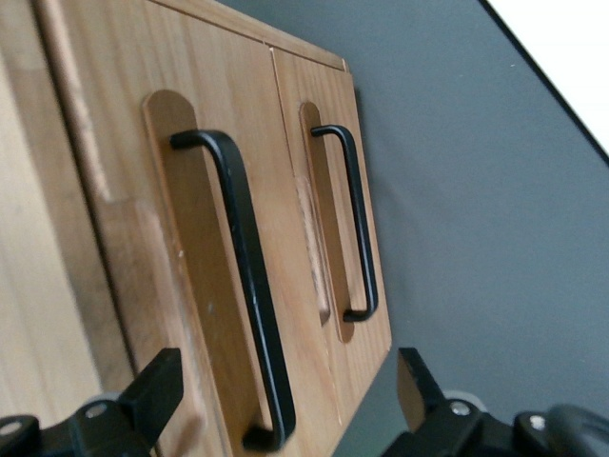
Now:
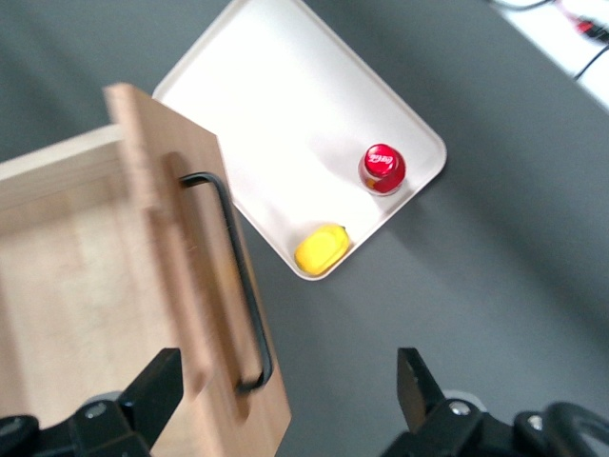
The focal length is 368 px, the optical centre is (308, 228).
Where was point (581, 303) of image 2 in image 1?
out of view
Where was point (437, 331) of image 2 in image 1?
out of view
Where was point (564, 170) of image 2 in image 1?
out of view
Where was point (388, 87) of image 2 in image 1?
out of view
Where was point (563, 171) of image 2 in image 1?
out of view
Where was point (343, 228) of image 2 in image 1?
out of view
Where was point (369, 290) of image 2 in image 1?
out of view
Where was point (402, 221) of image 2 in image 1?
out of view
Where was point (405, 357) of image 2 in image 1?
on the gripper
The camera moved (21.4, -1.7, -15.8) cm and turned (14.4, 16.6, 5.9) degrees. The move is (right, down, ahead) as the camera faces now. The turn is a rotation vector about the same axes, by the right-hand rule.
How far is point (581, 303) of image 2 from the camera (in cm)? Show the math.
Same point in image 1: out of view, so can't triangulate
Depth by eye ~ 46.7 cm
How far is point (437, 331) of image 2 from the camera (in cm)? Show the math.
Same point in image 1: out of view, so can't triangulate
Depth by eye ~ 50.2 cm
